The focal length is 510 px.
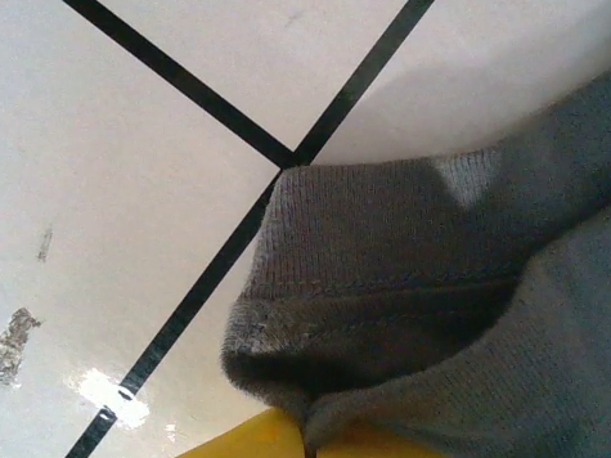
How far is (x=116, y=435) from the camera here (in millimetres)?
104

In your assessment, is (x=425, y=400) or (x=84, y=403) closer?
(x=425, y=400)

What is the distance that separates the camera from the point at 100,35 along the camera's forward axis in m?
0.10

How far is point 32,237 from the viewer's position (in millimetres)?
101

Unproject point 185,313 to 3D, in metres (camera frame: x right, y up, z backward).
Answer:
(-0.024, -0.017, -0.101)

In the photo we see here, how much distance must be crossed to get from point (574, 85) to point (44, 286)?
4.36 inches

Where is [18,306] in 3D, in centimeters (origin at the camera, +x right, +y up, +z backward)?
(-5.8, -1.6, -10.2)

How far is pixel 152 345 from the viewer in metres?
0.10

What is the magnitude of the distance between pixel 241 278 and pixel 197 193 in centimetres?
1.9

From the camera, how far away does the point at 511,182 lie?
9.7 cm

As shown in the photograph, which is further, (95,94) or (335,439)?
(95,94)

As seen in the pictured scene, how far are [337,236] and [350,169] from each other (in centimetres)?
1.3

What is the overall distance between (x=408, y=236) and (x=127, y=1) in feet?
0.23

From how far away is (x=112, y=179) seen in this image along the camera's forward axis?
0.10 m

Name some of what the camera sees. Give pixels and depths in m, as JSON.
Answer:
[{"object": "white tiled table", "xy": [84, 174], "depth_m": 0.099}]

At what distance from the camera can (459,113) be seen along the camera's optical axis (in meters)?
0.10

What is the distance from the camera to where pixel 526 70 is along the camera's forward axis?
0.10 metres
